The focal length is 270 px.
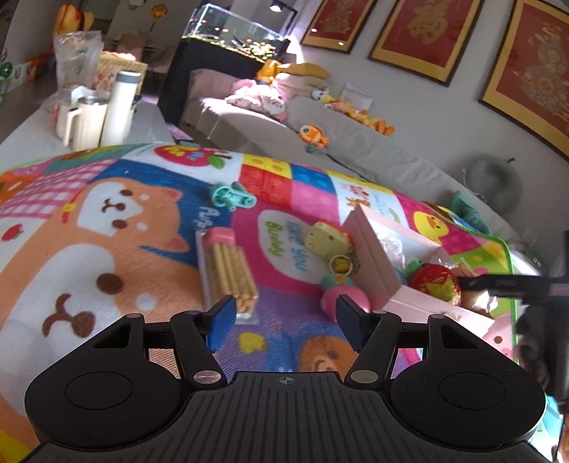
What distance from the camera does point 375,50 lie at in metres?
1.519

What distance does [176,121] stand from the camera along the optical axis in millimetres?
1917

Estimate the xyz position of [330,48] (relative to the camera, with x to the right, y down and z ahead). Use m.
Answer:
(0.370, -1.576, 1.834)

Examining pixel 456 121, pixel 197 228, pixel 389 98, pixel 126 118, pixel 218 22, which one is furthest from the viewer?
pixel 218 22

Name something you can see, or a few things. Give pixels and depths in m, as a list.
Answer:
- sofa [356,142]: 1.450 m
- yellow toy [325,236]: 0.331 m
- colourful play mat [107,256]: 0.185 m
- teal toy [231,195]: 0.336 m
- white flask [121,106]: 0.502 m
- pink box [377,264]: 0.274 m

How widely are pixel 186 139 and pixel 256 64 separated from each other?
3.907ft

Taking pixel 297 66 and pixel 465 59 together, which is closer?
pixel 465 59

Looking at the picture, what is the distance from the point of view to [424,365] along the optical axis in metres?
0.061

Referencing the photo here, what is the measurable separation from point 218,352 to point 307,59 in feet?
8.282

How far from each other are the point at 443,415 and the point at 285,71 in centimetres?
233.3

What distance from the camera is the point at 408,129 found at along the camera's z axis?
1.421 meters

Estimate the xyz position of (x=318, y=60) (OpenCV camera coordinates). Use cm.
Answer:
(27.9, -151.7, 195.3)

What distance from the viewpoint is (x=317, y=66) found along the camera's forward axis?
178.2 cm

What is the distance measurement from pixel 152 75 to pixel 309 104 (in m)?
2.687

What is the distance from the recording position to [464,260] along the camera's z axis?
0.498 m

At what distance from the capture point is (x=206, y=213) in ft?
1.011

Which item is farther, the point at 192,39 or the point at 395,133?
the point at 192,39

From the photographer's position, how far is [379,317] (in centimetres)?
9.4
